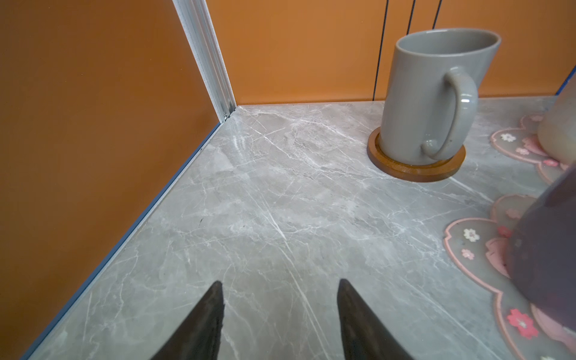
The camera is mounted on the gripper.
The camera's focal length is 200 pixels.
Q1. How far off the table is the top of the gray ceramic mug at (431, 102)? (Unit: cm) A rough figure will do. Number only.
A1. 12

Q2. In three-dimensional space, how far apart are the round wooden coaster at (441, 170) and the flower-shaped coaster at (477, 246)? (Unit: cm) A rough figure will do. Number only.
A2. 8

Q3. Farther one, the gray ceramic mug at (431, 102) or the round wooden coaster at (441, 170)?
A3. round wooden coaster

